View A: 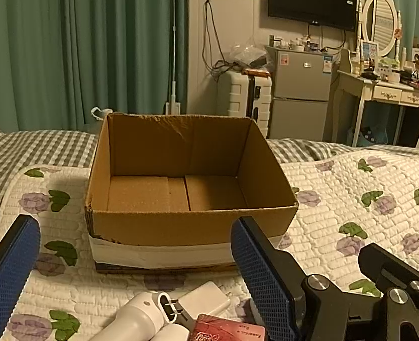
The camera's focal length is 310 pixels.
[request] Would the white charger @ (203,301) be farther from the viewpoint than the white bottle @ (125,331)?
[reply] Yes
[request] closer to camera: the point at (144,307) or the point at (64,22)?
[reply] The point at (144,307)
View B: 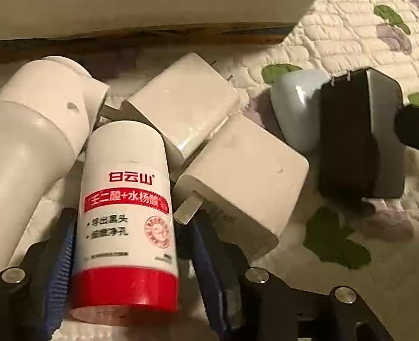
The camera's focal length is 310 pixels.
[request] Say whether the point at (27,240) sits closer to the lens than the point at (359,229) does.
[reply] Yes
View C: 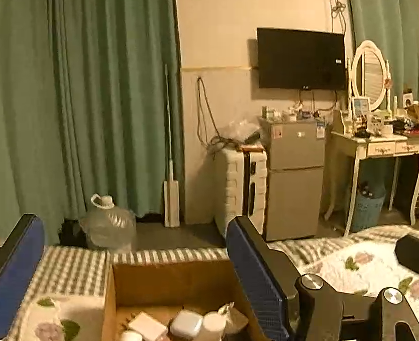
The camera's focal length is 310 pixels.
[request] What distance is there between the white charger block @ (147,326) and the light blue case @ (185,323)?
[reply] 2.5 inches
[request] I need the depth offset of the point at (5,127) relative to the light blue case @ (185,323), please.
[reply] 33.8 inches
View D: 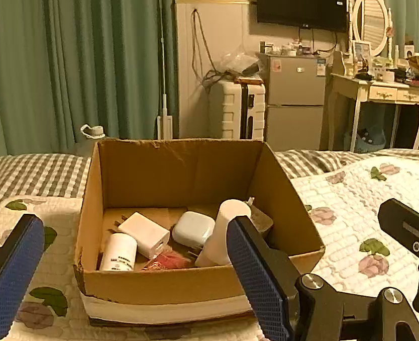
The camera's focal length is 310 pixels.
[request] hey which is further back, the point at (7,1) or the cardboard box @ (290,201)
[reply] The point at (7,1)
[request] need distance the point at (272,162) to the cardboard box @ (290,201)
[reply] 2.5 inches
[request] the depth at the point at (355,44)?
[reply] 78.0 inches
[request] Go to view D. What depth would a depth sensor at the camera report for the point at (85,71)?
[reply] 79.2 inches
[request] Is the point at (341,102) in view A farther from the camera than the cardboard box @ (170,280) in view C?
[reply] Yes
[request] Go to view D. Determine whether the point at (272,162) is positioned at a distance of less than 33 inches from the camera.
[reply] Yes
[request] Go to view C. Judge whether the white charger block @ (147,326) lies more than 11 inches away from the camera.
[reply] Yes
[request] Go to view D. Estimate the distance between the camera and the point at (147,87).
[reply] 84.1 inches
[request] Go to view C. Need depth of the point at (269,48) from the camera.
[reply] 81.4 inches
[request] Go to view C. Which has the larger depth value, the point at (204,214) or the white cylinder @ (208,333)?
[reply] The point at (204,214)
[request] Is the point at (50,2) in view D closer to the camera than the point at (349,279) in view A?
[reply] No
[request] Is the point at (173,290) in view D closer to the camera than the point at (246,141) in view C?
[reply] Yes
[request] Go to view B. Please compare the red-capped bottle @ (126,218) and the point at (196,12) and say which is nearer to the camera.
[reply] The red-capped bottle @ (126,218)
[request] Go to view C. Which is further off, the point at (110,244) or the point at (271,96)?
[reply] The point at (271,96)
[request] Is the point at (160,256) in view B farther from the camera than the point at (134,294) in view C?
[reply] No
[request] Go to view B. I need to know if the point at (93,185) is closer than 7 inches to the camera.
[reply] Yes
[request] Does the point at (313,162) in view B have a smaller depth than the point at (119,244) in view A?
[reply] Yes
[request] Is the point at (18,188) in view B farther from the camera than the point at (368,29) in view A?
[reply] No
